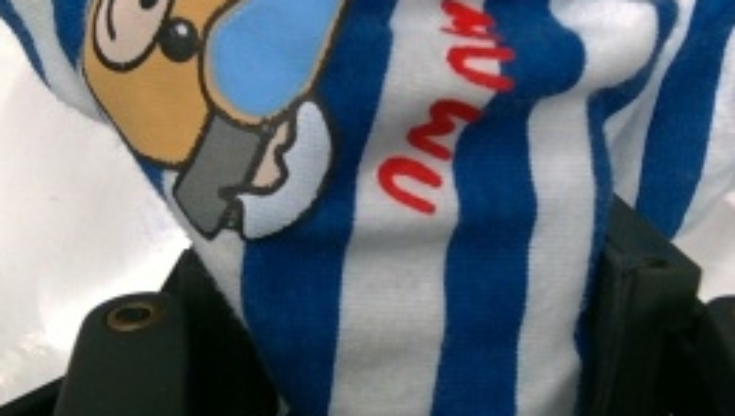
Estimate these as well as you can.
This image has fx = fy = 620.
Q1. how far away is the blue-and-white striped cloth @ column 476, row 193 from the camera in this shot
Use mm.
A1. 63 mm

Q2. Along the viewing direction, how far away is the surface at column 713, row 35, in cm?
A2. 8.7 cm

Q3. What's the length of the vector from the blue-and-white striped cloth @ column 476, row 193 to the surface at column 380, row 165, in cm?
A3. 1.1 cm

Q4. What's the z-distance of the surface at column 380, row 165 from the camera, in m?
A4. 0.061 m

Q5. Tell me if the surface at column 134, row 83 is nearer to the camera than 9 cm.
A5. yes

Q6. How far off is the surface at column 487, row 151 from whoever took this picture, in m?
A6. 0.063 m

